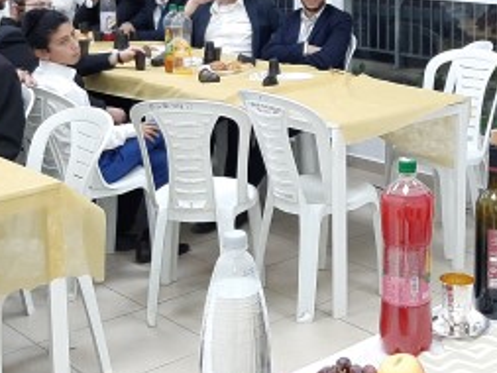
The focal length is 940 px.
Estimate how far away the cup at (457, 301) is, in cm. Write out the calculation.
Opposite edges: (460, 272), (460, 339)
Actual size ≈ 12.4 cm
Size in the image = 339 − 272 = 67 px
Distance from the camera = focal length × actual size ÷ size in the image = 940 × 12.4 ÷ 67 = 174.0 cm
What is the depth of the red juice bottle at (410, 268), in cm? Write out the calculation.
Opposite edges: (407, 158), (407, 354)
Actual size ≈ 33.1 cm
Size in the image = 354 − 158 = 196 px
Distance from the camera = focal length × actual size ÷ size in the image = 940 × 33.1 ÷ 196 = 158.7 cm
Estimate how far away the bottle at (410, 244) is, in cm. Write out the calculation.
Opposite edges: (407, 158), (406, 354)
Actual size ≈ 33.1 cm
Size in the image = √((407 − 406)² + (354 − 158)²) = 196 px
Distance from the camera = focal length × actual size ÷ size in the image = 940 × 33.1 ÷ 196 = 158.7 cm
